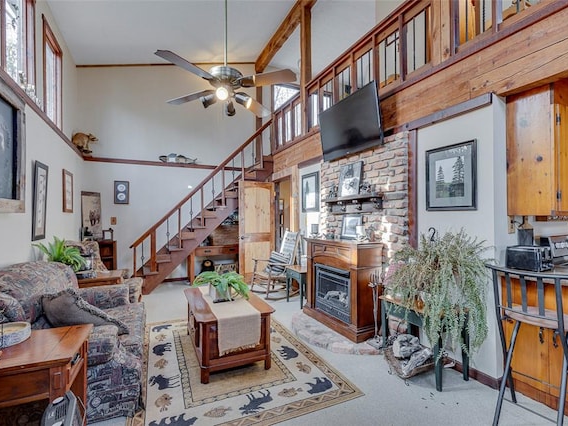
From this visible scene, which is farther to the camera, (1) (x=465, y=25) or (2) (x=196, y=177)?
(2) (x=196, y=177)

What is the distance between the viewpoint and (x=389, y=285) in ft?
8.45

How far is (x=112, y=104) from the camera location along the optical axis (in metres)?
6.50

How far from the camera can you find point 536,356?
7.28 feet

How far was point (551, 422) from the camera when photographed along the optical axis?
6.45 ft

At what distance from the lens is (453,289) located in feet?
7.35

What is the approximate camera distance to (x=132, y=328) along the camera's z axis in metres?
2.68

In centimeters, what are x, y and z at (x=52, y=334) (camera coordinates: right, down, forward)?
(-132, 70, 181)

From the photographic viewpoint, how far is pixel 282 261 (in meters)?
5.32

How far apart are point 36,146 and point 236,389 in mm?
3349

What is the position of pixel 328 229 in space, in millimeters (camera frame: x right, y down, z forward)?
(651, 240, 4488)

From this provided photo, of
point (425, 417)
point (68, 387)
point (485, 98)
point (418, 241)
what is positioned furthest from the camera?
point (418, 241)

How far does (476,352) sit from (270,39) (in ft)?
21.7

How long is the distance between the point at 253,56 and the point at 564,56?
6.61 m

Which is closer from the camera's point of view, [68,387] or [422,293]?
[68,387]

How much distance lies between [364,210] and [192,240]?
143 inches

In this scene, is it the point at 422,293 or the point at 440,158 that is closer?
the point at 422,293

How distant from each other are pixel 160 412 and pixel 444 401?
80.2 inches

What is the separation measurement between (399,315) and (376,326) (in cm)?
55

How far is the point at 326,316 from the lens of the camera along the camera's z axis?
12.2ft

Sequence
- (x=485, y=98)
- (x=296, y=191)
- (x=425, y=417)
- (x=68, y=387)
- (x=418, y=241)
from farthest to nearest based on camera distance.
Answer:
1. (x=296, y=191)
2. (x=418, y=241)
3. (x=485, y=98)
4. (x=425, y=417)
5. (x=68, y=387)

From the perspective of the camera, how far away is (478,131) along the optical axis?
8.32 ft

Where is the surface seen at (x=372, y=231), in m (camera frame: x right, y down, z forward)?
(1.03, 0.21, 3.57)
